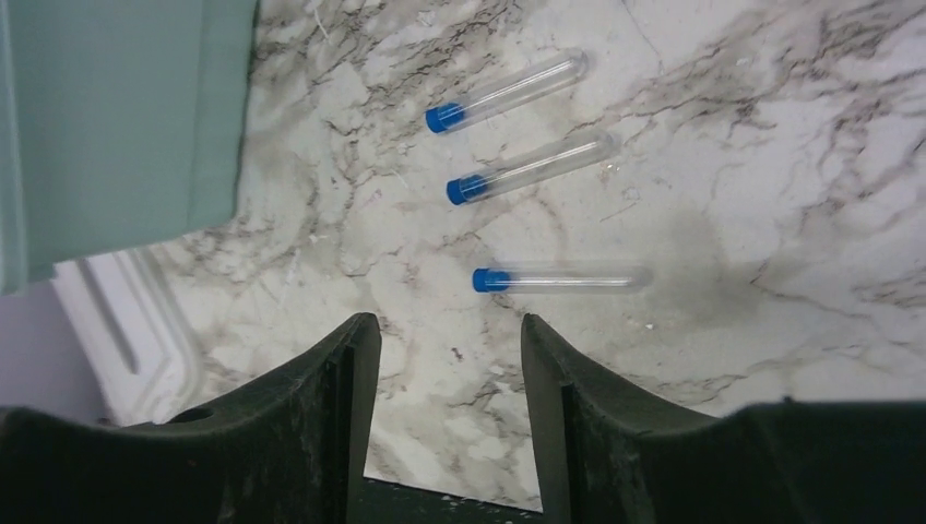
(1) Give the along-axis distance from the fingertip plane to the short tube at pixel (x=557, y=71). Give it in inches.
Solution: About 4.8 in
(2) How far to the left or right of where the gripper is pointing is the blue cap at pixel (x=490, y=278) (inches)?
Solution: 0.7 in right
(3) Report the depth value at the blue cap at pixel (x=490, y=278). Give it in inches.
Solution: About 9.5 in
(4) remaining end effector advance to the teal bin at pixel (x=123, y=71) (inches)?
Solution: About 6.4 in
(5) Is the short tube at pixel (x=557, y=71) to the gripper's left or to its right?
Solution: Right
(6) In which lateral direction, left or right, does the teal bin sit relative to the gripper?
Solution: Left
